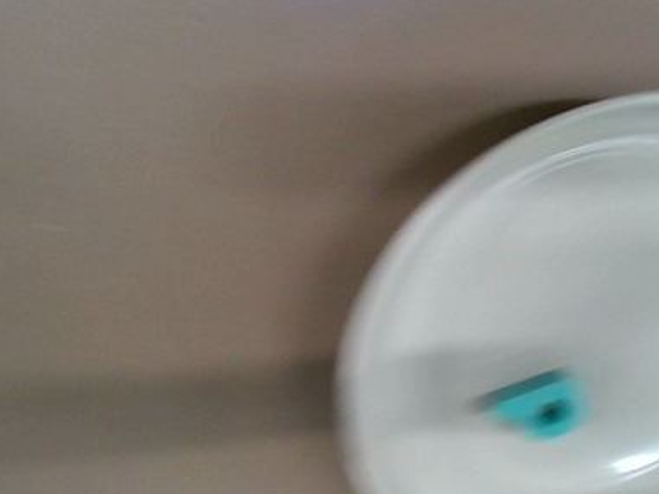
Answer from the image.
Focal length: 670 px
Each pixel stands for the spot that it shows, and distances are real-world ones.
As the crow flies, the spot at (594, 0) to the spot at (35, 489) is 25.8cm.
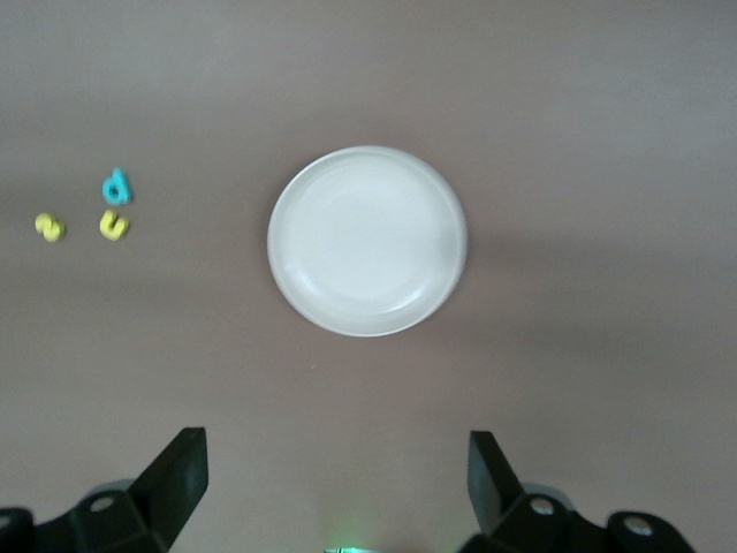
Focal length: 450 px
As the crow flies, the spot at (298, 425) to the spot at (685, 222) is 49.2cm.
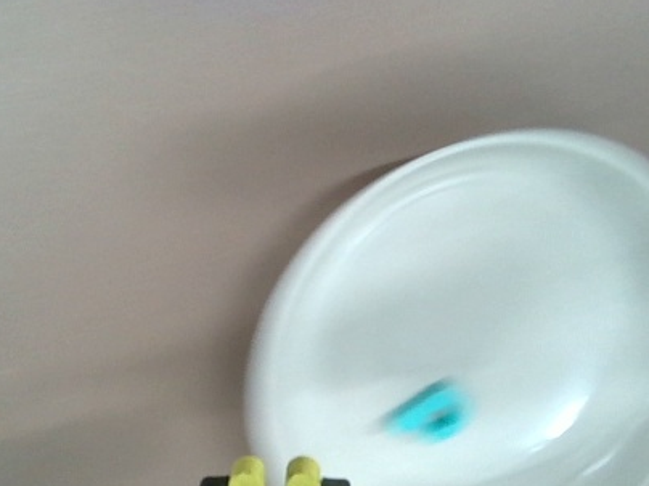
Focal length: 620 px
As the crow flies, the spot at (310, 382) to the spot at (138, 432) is 7.6cm.
